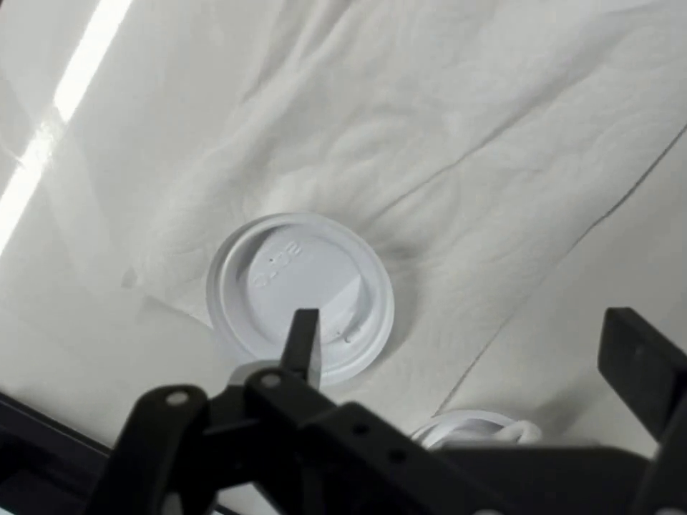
What's the as-the-crow-flies distance from the round white lid at (296, 279) to pixel (397, 237)? No need to be exact.
It's about 58 millimetres.
Give me the direct distance from pixel (99, 117) to pixel (123, 97). No need to be exact.
Straight line: 17 millimetres.
i need the depth for the round white lid at (296, 279)
No need to be exact.
274 millimetres, roughly.
How far off is pixel (123, 97) from whoever took this picture? No need to be exact.
Roughly 260 millimetres from the viewpoint.
Could you estimate how far pixel (557, 58) is from the camera? No need to be exact.
That's 217 millimetres.
How long would a straight line from pixel (557, 58) to pixel (554, 356) be? No need to be exact.
They're about 144 millimetres apart.
